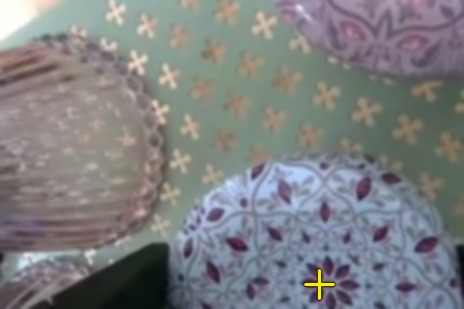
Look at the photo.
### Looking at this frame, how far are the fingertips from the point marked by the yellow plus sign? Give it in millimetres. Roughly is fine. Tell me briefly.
approx 27 millimetres

